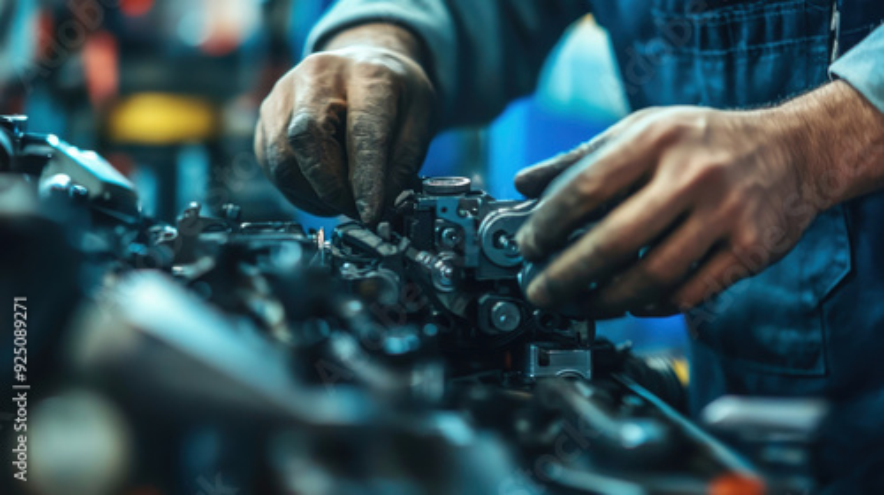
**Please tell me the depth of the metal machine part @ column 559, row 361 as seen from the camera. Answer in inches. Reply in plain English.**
Measured from the camera, the metal machine part @ column 559, row 361 is 25.8 inches away.

